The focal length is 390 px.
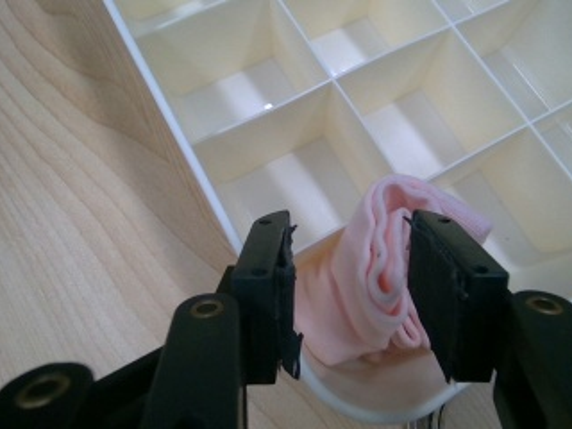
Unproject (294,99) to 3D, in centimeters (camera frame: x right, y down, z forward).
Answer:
(0.4, -4.7, 16.0)

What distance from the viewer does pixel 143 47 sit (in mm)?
175

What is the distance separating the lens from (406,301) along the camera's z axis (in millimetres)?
120

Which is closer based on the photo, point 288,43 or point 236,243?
point 236,243

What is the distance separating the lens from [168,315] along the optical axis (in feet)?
0.607

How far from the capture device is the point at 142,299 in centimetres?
18.8

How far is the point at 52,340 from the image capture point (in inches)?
7.22

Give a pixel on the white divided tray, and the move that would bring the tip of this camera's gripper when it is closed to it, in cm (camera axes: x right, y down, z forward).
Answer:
(295,181), offset (-1.3, -2.3, 8.9)

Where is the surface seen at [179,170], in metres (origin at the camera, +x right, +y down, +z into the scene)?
(-0.054, -0.023, 0.206)

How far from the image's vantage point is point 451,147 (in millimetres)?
203

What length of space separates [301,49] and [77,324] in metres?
0.163

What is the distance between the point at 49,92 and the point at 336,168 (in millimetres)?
162

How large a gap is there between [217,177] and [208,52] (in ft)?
0.209

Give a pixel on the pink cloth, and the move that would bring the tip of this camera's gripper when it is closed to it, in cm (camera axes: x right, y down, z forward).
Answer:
(374, 269), offset (1.0, 1.1, 0.8)

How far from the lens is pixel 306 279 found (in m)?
0.168

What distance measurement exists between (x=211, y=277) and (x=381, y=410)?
10.9 cm

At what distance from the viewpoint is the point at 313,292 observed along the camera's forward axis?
0.534 feet

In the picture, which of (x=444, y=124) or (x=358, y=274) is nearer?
(x=358, y=274)
